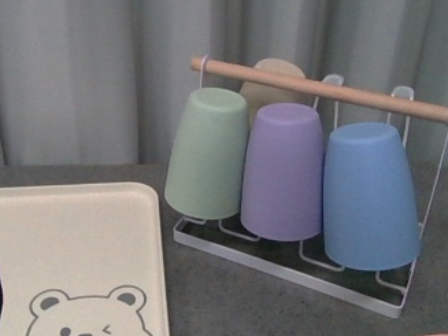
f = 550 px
fingertips to the right of the purple cup located at column 281, row 205? Answer yes or no. -> no
Quick one: is the blue cup located at column 369, row 198 right or left of the gripper in the frame? -> right
The purple cup located at column 281, row 205 stays put; if you carried the green cup located at column 204, row 173 there, would you move it right or left across the image? -> right
Would the fingertips go beyond being level with the green cup located at column 204, row 173 if the gripper moved 520 millimetres the way it points? Answer yes or no. -> yes
If the gripper travels 170 millimetres the way it's pointing, do its fingertips pass the point level with the purple cup located at column 281, row 205? Answer yes or no. -> no
